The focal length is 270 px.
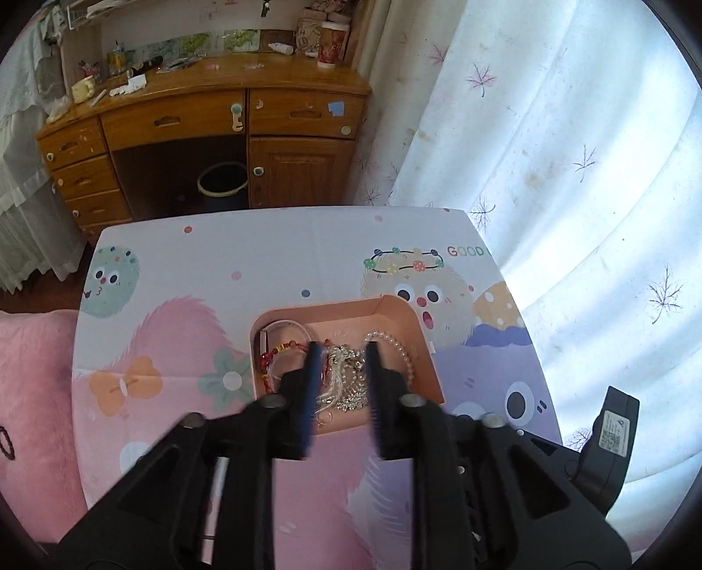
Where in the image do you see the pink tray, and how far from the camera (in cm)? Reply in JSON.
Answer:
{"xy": [396, 307], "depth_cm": 30.0}

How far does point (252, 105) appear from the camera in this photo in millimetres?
601

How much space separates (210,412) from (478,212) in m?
0.525

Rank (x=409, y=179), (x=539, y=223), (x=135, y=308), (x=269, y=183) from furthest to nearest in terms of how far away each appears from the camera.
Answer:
(x=269, y=183) > (x=409, y=179) > (x=539, y=223) > (x=135, y=308)

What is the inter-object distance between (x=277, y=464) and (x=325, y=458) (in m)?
0.050

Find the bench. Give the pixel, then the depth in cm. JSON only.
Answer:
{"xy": [284, 246], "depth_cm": 35.7}

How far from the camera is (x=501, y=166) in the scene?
0.380m

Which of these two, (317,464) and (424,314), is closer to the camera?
(317,464)

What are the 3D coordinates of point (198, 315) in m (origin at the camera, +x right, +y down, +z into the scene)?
(-0.170, 0.046, 0.280)

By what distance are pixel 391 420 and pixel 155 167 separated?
120.0 cm

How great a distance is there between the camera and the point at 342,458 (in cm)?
22.9

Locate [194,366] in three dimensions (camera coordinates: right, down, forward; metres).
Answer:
(-0.163, 0.099, 0.247)

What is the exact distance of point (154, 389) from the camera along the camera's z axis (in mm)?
220

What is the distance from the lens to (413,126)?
0.491m

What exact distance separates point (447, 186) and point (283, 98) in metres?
0.491

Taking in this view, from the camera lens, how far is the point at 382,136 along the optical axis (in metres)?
0.632

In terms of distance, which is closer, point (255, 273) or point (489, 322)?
point (255, 273)

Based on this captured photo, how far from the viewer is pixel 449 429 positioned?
0.066m

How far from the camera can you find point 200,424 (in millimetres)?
61
